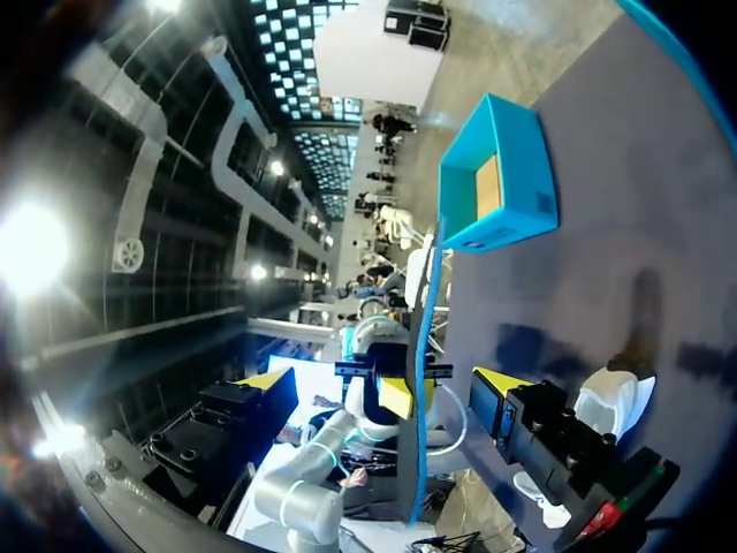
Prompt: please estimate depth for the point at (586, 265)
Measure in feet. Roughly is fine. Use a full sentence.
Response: The point at (586, 265) lies at roughly 1 ft from the camera.

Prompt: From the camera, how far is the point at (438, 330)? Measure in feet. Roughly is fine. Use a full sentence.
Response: In this image, the depth of the point at (438, 330) is roughly 10 ft.

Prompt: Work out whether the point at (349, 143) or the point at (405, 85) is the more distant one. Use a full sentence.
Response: Between the point at (349, 143) and the point at (405, 85), the object deeper in the scene is the point at (349, 143).

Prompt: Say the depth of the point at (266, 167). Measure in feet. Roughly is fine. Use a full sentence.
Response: The distance between the lens and the point at (266, 167) is 19 ft.

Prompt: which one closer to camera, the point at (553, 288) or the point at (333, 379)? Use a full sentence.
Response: Between the point at (553, 288) and the point at (333, 379), the one closer to the camera is the point at (553, 288).

